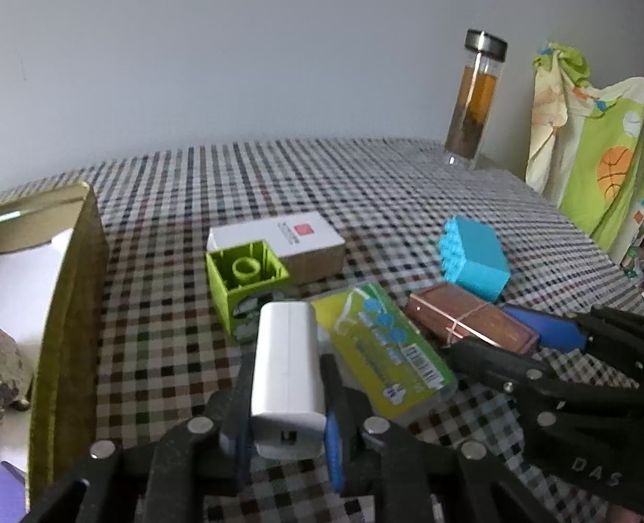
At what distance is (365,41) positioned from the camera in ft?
1.185

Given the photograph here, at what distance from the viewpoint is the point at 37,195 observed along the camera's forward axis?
157 mm

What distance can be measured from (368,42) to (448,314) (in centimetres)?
38.5

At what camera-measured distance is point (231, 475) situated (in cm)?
6.0

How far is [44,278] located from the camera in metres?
0.157

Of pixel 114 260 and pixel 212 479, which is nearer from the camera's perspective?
pixel 212 479

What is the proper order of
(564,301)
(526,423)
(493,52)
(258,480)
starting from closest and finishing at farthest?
(526,423)
(258,480)
(564,301)
(493,52)

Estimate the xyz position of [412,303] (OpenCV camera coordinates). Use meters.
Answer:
(0.052, 0.023, 0.177)

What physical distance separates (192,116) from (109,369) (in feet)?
1.049

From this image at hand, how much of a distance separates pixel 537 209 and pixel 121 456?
0.513 metres

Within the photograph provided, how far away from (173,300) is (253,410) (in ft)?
0.380

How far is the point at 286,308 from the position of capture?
4.50 inches

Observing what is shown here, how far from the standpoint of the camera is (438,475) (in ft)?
0.207

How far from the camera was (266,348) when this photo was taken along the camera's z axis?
0.327 ft

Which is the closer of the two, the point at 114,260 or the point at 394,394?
the point at 394,394

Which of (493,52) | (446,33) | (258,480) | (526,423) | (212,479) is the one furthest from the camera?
(446,33)

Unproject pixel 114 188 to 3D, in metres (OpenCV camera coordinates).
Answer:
(-0.204, -0.076, 0.266)

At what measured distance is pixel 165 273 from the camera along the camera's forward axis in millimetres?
189

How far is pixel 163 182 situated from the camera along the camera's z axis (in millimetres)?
283

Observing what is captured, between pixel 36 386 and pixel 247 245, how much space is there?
0.117 meters

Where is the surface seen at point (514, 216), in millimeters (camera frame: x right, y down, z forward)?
(240, -58, 346)

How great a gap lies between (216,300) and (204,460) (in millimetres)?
100

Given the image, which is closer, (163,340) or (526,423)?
(526,423)
